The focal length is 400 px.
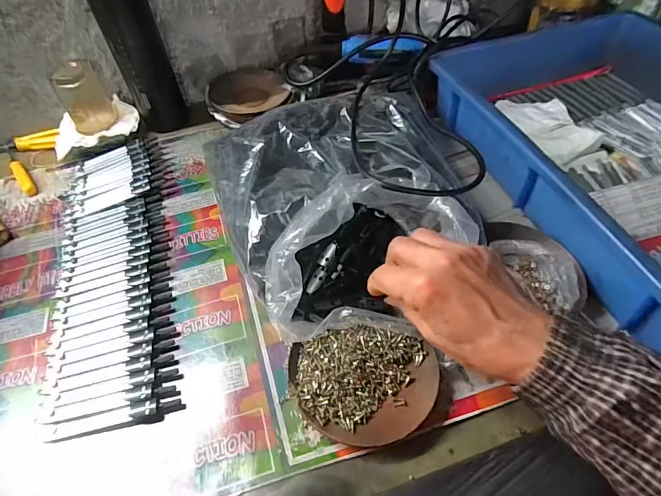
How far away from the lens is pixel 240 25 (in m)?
0.570

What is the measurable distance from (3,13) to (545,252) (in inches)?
25.59

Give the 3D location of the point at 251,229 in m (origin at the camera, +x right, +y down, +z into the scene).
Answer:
(-0.073, -0.016, 0.363)

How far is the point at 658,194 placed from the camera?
1.313ft

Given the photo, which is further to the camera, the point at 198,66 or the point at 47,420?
the point at 198,66

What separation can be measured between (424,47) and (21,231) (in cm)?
55.6

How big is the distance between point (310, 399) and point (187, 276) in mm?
185

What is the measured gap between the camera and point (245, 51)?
1.956ft

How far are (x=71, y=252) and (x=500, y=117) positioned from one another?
477 mm

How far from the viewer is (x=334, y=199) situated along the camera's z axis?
33.3cm

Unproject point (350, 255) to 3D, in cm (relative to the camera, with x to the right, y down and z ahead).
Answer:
(1.8, 0.7, 38.2)

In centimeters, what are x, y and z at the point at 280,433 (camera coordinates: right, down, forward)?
(-4.0, 14.3, 30.8)

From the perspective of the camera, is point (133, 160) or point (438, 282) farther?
point (133, 160)

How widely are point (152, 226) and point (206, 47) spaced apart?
0.297m

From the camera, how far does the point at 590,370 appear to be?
0.228 meters

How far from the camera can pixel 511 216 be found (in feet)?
1.450

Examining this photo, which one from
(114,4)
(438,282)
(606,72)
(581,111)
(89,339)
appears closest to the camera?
(438,282)

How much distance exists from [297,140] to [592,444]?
343mm

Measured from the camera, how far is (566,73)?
0.622 m

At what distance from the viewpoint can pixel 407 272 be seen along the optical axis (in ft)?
0.880

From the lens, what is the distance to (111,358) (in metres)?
0.345

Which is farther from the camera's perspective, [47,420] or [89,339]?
[89,339]

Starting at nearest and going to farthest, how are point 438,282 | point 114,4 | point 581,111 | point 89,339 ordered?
point 438,282
point 89,339
point 114,4
point 581,111
